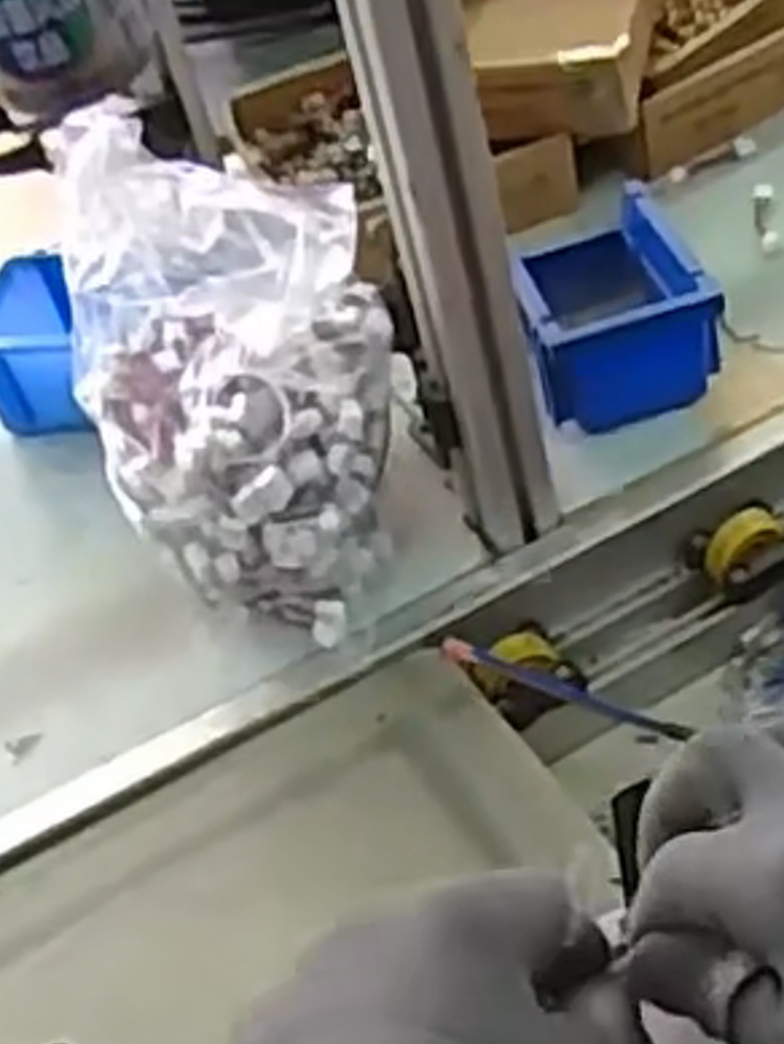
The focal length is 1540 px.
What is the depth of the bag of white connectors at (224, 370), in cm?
76.8
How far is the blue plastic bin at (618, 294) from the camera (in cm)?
88.3
